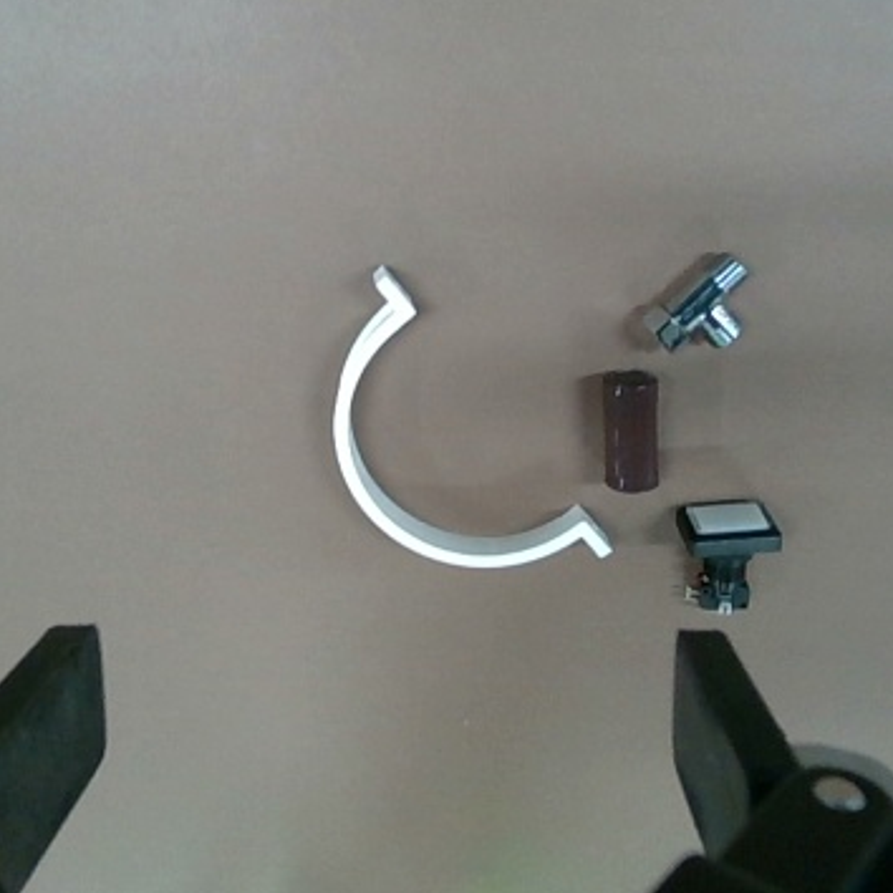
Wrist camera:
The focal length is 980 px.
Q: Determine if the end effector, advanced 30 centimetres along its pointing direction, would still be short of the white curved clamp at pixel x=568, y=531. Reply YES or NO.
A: YES
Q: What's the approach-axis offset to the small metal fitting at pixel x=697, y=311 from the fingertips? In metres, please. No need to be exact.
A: 0.35
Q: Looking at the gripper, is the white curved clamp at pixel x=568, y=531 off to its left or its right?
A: right
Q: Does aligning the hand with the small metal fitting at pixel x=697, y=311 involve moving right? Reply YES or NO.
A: YES
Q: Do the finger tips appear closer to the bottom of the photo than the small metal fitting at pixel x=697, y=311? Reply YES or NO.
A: YES
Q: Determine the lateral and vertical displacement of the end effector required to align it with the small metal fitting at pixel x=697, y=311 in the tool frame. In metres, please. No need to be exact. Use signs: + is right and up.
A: [0.14, 0.03]
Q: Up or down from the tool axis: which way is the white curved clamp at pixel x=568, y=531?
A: down
